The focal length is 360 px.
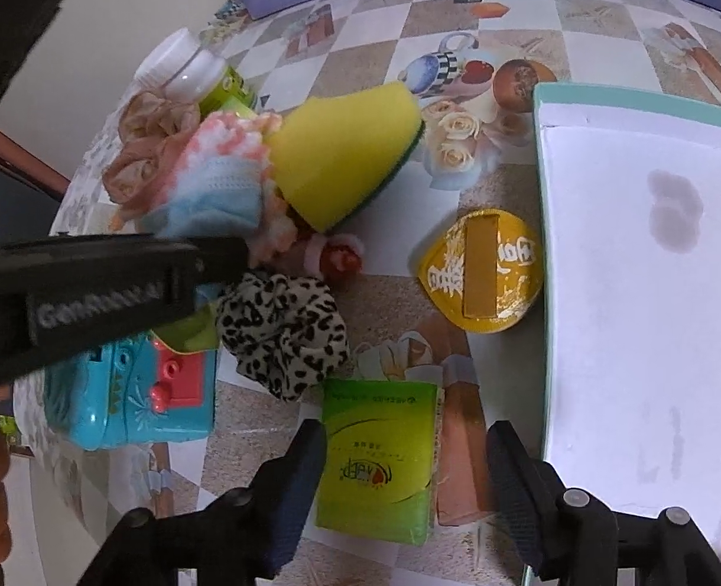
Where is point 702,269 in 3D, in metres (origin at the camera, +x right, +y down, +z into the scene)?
(0.150, -0.016, 0.108)

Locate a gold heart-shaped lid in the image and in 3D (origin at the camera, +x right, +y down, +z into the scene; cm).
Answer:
(482,276), at (4.7, -0.7, 13.5)

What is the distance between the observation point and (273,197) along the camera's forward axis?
146 millimetres

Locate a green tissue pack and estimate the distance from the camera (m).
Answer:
(376, 459), 0.141 m

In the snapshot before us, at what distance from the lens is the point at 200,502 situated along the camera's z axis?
175 millimetres

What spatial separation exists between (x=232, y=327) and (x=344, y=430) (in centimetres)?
6.5

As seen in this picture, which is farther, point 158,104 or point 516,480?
point 158,104

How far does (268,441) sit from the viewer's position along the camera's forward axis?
17.1cm

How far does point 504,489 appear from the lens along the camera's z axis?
84 mm

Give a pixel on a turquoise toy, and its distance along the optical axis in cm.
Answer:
(130,400), 13.4 cm

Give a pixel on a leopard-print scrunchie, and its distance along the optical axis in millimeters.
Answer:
(284,329), 144 millimeters

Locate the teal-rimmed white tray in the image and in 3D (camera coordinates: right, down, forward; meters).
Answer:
(692, 329), at (0.138, 0.011, 0.104)

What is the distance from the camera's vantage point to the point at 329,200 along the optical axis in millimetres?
143

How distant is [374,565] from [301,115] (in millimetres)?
223

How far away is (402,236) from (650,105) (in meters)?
0.15

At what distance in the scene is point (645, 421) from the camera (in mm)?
104

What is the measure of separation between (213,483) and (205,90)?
0.25 metres

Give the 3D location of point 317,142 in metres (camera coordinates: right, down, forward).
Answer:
(-0.020, -0.067, 0.151)

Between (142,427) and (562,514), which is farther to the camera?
(142,427)

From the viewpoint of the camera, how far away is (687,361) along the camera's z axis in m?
0.10

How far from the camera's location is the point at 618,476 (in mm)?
102

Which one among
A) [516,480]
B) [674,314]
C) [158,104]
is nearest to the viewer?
[516,480]
